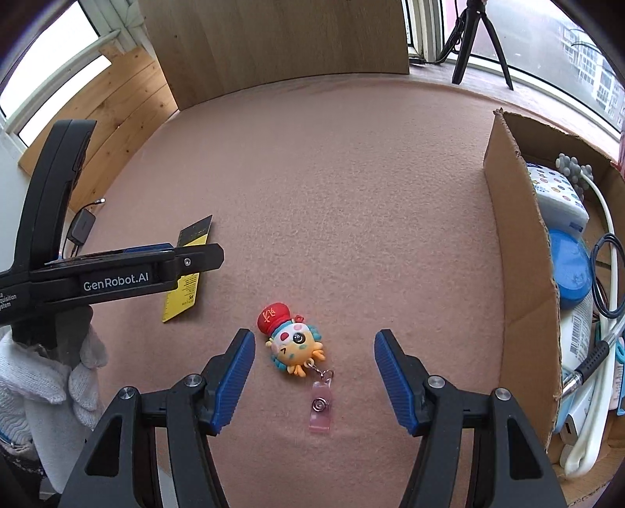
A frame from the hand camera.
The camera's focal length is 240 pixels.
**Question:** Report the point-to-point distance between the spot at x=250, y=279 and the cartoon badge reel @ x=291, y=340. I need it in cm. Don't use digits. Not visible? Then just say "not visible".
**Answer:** Seven centimetres

